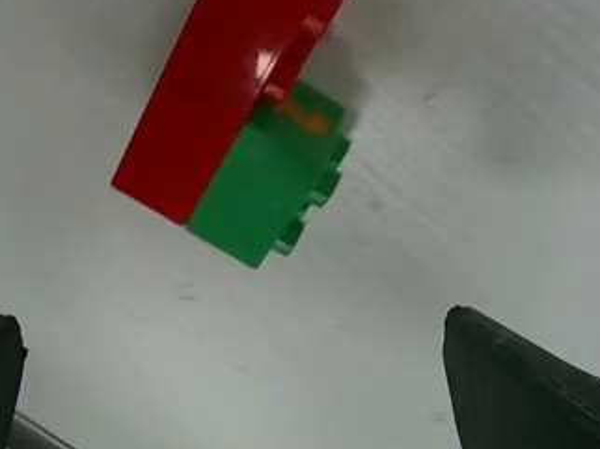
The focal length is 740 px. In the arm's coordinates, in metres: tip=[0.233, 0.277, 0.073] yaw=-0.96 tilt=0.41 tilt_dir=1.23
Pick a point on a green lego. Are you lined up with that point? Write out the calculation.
Green lego: at (280, 170)
Spot straight below the gripper: (258, 267)
Gap right in the picture ≈ 0.006 m
Gap up in the picture ≈ 0.025 m
Picture right, in the arm's axes = (cos(yaw), sin(yaw)) = (cos(-0.96), sin(-0.96)) = (0.574, -0.819)
Picture up, in the arm's axes = (-sin(yaw), cos(yaw)) = (0.819, 0.574)
Move = gap right × picture right + gap up × picture up = 0.006 × (0.574, -0.819) + 0.025 × (0.819, 0.574) = (0.024, 0.009) m
Goal = tip + move = (0.233, 0.277) + (0.024, 0.009) = (0.257, 0.286) m
Length of the move = √(0.024² + 0.009²) = 0.026 m
Lined up (within 0.02 m)? 0.026 ≥ 0.02, so no
